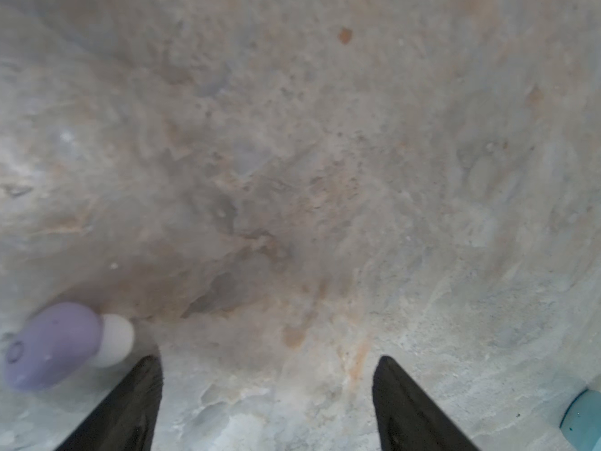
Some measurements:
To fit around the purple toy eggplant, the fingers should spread 1.6 centimeters.
